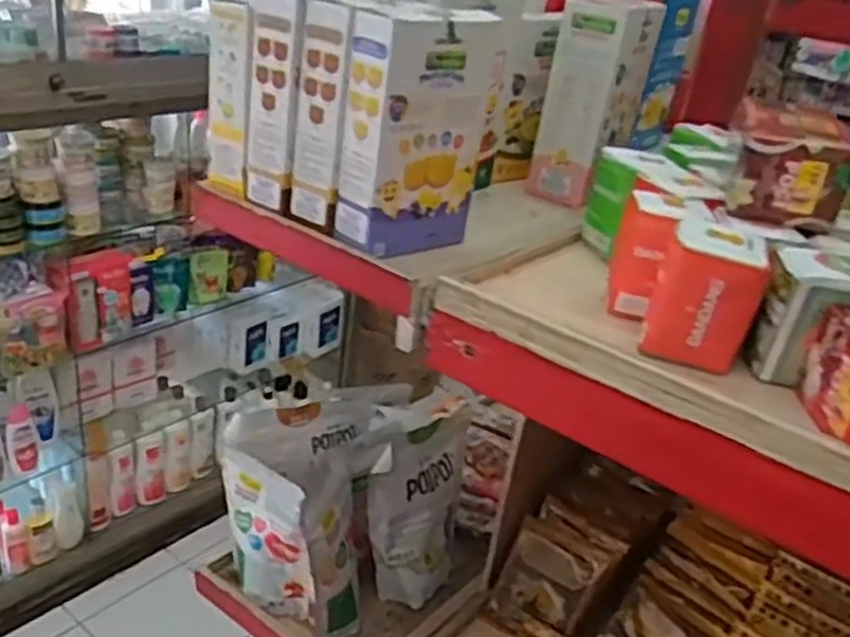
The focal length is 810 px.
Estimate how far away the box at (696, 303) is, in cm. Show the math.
Endpoints: (730, 225), (684, 366)
Actual size ≈ 9.0 cm
Size in pixels = √((730 - 684)² + (366 - 225)²) = 148 px
Distance from the camera = focal length · actual size / size in pixels = 810 · 9.0 / 148 = 49.3 cm
